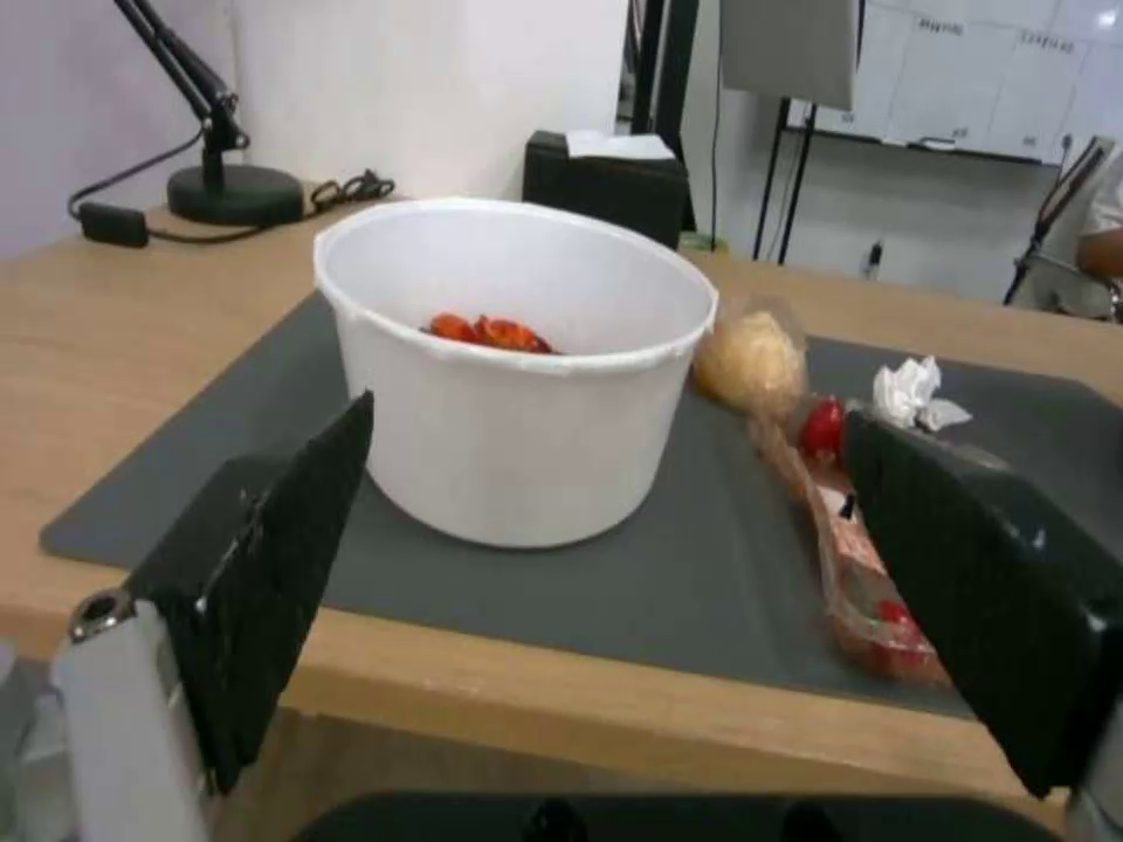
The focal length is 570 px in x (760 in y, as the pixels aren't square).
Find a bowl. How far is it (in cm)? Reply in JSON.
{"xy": [514, 386], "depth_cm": 23.2}
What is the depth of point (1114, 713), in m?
0.068
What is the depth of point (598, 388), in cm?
24.3
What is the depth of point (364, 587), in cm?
25.8
